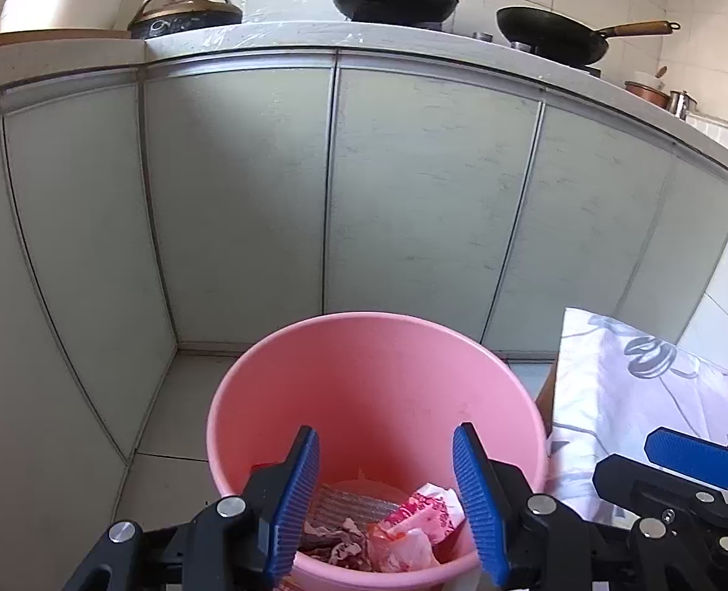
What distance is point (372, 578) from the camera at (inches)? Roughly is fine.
Approximately 6 in
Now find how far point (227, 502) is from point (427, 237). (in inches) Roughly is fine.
Approximately 29 in
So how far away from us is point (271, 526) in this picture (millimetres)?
Approximately 70 mm
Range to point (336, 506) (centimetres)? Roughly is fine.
Approximately 33 cm
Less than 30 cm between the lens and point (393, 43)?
No
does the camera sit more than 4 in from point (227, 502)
No
